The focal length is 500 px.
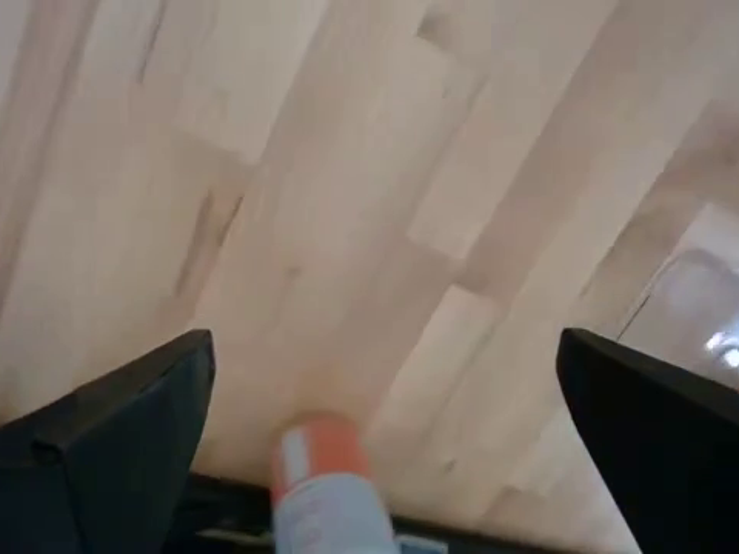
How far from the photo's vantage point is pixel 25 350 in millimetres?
274

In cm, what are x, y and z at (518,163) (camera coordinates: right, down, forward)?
(8.8, -6.7, 30.4)

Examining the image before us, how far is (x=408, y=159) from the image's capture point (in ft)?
0.938

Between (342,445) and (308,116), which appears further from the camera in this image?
(342,445)

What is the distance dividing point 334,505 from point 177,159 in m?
0.205

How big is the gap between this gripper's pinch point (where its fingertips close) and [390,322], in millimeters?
217

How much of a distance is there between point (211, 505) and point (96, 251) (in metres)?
0.185

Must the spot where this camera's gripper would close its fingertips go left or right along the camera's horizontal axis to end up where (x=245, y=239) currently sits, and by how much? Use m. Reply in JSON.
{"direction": "left", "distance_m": 0.074}

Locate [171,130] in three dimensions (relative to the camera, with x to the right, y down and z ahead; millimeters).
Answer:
(-101, -75, 249)

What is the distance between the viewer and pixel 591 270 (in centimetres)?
34.9

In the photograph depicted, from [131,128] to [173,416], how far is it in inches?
8.18

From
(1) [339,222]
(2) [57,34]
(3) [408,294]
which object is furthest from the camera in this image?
(3) [408,294]

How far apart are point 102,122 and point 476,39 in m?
0.198

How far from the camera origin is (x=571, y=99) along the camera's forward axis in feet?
0.972

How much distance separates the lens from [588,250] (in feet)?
1.120

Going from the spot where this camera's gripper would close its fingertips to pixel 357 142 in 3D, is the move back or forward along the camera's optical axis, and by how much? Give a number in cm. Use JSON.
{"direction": "forward", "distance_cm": 16.6}

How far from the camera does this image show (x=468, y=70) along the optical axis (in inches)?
10.81

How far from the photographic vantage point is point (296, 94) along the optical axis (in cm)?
25.7

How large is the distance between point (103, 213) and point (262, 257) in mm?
88

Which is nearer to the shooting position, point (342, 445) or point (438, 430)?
point (342, 445)

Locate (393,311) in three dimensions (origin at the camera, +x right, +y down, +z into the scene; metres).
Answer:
(0.015, 0.022, 0.323)

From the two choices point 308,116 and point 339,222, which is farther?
point 339,222

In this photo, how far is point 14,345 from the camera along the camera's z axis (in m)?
0.272

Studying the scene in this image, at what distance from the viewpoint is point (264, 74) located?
9.84 inches

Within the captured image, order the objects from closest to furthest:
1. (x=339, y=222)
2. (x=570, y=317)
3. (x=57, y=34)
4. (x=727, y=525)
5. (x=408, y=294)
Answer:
(x=727, y=525) → (x=57, y=34) → (x=339, y=222) → (x=408, y=294) → (x=570, y=317)

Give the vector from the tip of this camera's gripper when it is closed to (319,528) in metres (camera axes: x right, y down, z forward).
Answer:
(-0.029, 0.114, 0.151)

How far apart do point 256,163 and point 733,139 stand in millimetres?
304
